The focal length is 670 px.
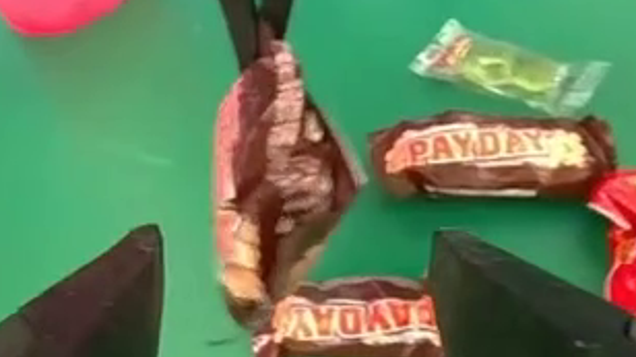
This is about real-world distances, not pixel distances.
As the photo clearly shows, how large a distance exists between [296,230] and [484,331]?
8.0 cm

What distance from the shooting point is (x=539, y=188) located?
0.278 metres

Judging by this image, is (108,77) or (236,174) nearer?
(236,174)

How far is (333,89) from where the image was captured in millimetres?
353

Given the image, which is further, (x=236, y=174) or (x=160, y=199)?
(x=160, y=199)

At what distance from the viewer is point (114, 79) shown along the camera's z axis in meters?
0.392

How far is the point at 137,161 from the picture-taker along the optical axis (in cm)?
34.8

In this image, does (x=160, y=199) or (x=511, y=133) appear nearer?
(x=511, y=133)

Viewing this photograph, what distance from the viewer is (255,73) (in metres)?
0.174

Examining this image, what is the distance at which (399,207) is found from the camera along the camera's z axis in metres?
0.303

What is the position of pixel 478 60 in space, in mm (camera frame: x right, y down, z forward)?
(76, -57, 337)

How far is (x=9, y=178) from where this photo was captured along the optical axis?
14.09 inches

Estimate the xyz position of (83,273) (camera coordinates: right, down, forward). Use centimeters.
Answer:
(-3.1, 1.3, 8.5)

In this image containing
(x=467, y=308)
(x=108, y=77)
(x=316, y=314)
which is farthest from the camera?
(x=108, y=77)

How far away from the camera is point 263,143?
0.162m

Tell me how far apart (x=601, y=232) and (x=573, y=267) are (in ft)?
0.064

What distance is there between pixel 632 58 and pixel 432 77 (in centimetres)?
8.9

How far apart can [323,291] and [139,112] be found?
16.9 cm

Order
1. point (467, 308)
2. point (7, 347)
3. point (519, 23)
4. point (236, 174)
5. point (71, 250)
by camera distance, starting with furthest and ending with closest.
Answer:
point (519, 23) → point (71, 250) → point (236, 174) → point (467, 308) → point (7, 347)

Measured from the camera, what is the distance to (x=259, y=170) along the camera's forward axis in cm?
16.0

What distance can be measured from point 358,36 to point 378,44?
1.4 centimetres

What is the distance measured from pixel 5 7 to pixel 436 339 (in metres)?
0.343

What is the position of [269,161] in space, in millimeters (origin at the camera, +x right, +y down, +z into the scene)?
(-12, -4, 161)
